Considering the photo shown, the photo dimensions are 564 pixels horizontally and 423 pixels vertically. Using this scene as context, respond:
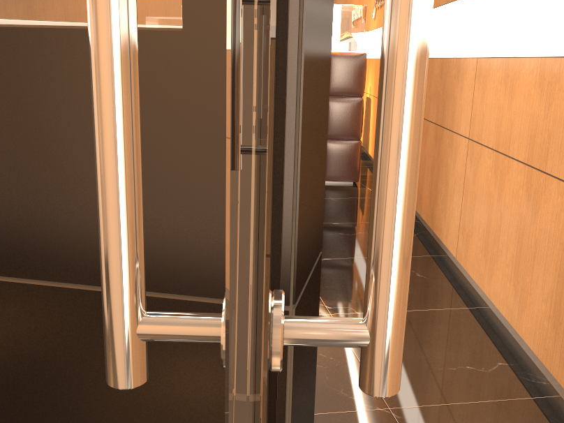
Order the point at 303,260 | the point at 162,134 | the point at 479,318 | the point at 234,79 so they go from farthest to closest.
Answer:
the point at 479,318 → the point at 303,260 → the point at 162,134 → the point at 234,79

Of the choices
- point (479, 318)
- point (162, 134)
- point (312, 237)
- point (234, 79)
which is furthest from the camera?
point (479, 318)

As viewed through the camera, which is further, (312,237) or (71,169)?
(312,237)

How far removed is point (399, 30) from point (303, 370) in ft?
3.94

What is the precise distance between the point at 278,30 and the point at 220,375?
107cm

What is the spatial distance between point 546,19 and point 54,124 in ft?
8.20

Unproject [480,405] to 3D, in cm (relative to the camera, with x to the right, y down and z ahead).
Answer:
(85, 83, 262)

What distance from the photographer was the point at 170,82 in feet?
3.78

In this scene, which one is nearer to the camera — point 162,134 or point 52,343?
point 162,134

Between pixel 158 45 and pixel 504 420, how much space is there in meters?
2.13

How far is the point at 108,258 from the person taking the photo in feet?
1.11

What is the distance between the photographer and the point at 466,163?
411 cm

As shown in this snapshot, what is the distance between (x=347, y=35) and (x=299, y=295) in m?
6.05

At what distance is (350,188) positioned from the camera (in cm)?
706

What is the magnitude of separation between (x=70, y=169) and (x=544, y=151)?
2.32m

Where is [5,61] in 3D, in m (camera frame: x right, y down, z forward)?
(-0.54, -0.29, 1.21)

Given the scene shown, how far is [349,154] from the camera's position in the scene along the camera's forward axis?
23.6ft

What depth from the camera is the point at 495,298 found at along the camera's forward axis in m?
3.44

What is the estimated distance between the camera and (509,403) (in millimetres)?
2642

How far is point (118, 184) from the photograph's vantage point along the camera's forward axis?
0.33 meters

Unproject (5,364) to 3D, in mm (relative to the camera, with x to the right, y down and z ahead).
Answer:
(-616, 342, 1375)

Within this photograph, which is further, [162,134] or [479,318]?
[479,318]

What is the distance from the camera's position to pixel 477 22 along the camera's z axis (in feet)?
13.2
